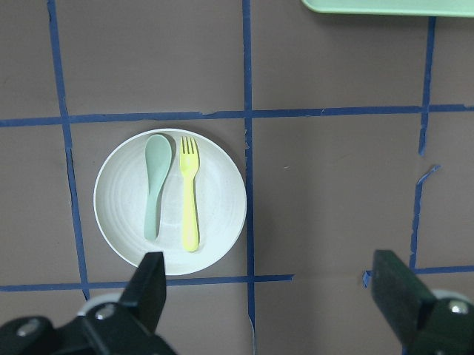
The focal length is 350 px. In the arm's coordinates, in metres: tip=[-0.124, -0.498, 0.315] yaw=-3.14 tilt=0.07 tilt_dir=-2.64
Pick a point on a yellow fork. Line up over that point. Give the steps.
Yellow fork: pixel (191, 204)
Where the gripper would land: (243, 164)
Gap right in the picture ≈ -0.071 m
Gap up in the picture ≈ -0.052 m
Picture right, in the arm's axes = (cos(yaw), sin(yaw)) = (cos(-3.14), sin(-3.14)) = (-1.000, -0.002)
Picture up, in the arm's axes = (-sin(yaw), cos(yaw)) = (0.002, -1.000)
Move = gap right × picture right + gap up × picture up = -0.071 × (-1.000, -0.002) + (-0.052) × (0.002, -1.000) = (0.071, 0.052) m
New position = tip + move = (-0.124, -0.498) + (0.071, 0.052) = (-0.053, -0.446) m
Length of the move = √(0.071² + 0.052²) = 0.088 m
Already lined up (within 0.02 m)? 0.088 ≥ 0.02, so no
